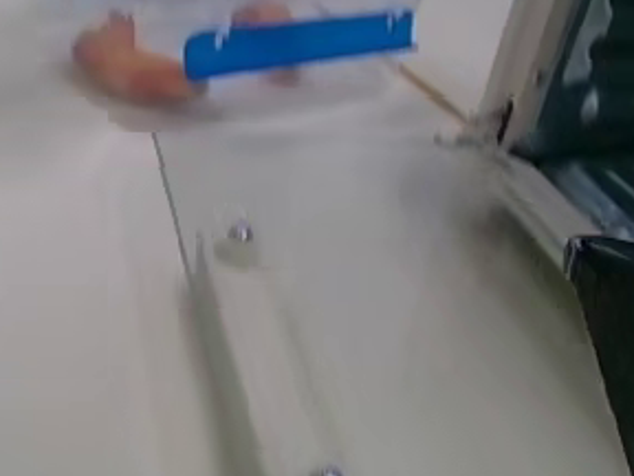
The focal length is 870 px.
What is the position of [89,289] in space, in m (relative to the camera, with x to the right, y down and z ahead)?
(-0.076, 0.017, 0.285)

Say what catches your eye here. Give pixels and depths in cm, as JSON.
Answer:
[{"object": "door handle", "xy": [260, 404], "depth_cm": 22.9}, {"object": "container", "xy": [230, 5], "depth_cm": 37.5}]

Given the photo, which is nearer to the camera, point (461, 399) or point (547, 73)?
point (461, 399)

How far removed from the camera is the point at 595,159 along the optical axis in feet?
1.21

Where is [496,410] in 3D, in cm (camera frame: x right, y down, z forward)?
(5.4, 5.2, 27.3)

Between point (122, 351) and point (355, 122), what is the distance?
0.21 m

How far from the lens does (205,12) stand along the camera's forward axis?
1.203 feet

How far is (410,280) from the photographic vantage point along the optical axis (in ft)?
1.07

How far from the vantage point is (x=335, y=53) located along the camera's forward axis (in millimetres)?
423

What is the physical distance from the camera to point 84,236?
310 mm

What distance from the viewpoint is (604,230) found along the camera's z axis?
32.5 centimetres

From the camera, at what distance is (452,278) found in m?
0.33

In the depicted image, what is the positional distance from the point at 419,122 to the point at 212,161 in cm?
12.9

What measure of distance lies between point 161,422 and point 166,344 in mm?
33

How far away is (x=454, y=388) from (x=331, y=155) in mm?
156

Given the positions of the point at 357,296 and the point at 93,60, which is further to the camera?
the point at 93,60

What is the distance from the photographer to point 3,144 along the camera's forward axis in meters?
0.35
